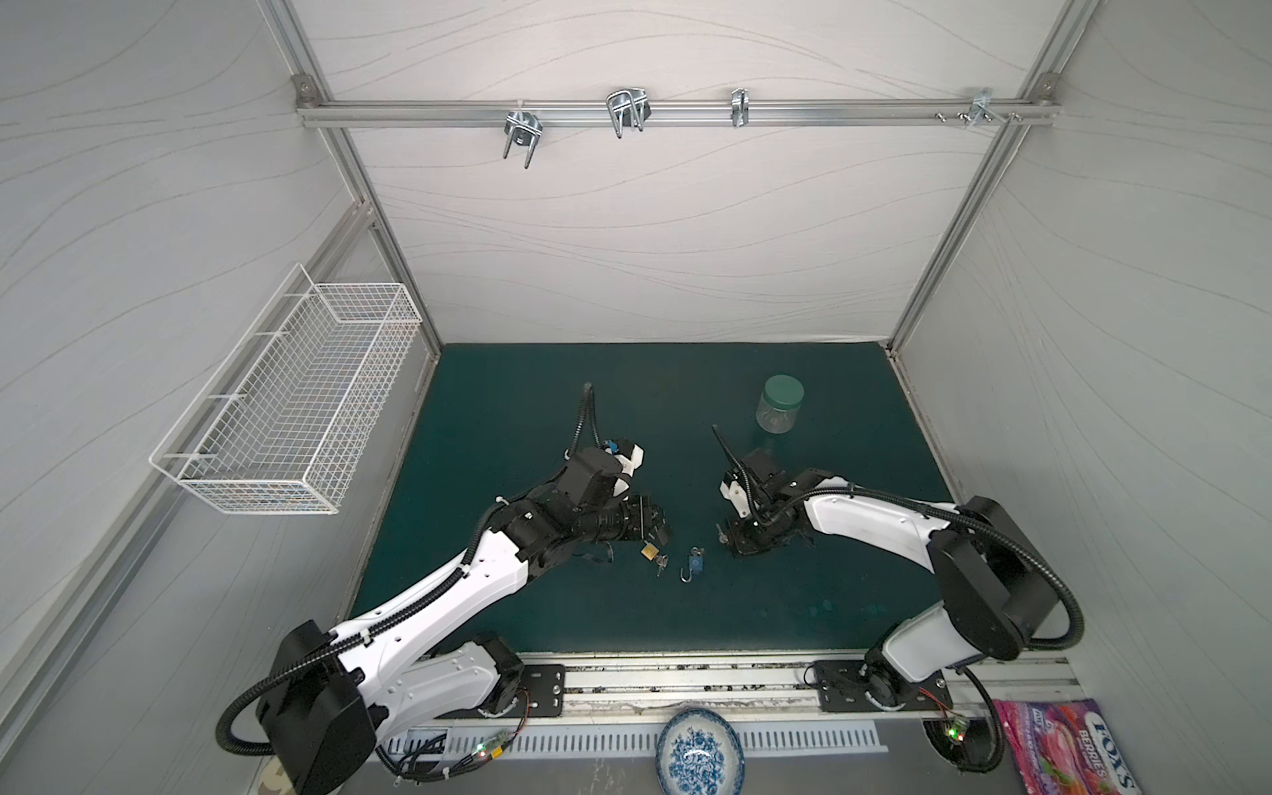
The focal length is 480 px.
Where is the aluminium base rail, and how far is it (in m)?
(605, 685), 0.769 m
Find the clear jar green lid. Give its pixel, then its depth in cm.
(783, 394), 101.1 cm
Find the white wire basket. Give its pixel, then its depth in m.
(289, 418), 0.699 m
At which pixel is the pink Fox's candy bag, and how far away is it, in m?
(1062, 745), 0.693 m
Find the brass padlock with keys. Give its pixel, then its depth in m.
(648, 550), 0.890 m
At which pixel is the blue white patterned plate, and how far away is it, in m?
(699, 751), 0.697 m
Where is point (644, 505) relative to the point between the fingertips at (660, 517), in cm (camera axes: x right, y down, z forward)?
-2.5, -4.1, -9.3
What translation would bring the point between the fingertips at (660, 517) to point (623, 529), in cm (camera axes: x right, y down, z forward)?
-5.4, -0.9, -9.6
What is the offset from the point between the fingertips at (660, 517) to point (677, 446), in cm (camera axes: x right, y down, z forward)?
2.5, -11.6, -1.9
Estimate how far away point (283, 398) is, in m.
0.705
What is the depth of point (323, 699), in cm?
38.4
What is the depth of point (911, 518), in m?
0.523
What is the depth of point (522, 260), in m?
1.072
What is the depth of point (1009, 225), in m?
0.905
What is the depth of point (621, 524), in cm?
67.0
